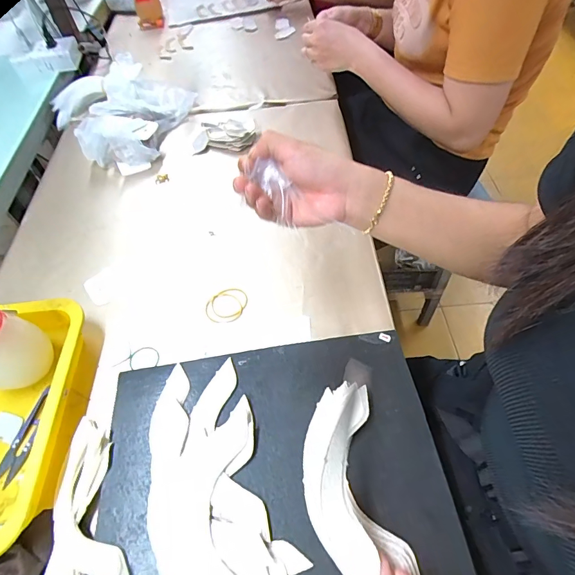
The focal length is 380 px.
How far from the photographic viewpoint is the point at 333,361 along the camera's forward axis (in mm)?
400

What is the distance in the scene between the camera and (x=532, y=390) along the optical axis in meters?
0.222

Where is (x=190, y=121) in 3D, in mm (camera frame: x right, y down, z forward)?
(-180, -306, 706)

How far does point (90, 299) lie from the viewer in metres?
0.491

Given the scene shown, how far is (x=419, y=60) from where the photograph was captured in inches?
24.30

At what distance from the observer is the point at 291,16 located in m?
0.960

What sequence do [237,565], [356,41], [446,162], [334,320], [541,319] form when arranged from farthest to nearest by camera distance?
[446,162], [356,41], [334,320], [237,565], [541,319]

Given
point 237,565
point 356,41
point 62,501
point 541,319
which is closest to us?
point 541,319

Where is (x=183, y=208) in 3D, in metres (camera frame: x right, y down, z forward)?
(-0.162, -0.123, 0.598)

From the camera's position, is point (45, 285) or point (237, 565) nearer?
point (237, 565)

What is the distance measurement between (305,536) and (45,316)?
1.199 ft

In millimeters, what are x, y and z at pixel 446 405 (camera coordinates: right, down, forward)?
(168, 125, 406)

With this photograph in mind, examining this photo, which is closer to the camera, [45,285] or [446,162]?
[45,285]

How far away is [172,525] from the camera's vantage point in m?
0.321

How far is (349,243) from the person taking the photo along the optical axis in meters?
0.505

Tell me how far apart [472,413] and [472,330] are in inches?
35.11

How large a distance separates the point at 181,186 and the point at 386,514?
1.758 ft

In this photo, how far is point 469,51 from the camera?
0.529 meters

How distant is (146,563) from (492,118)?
69.8cm

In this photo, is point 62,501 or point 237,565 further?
point 62,501

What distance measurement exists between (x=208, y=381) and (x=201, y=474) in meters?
0.092

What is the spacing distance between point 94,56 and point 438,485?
3.309 ft

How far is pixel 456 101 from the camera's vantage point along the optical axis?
564 millimetres
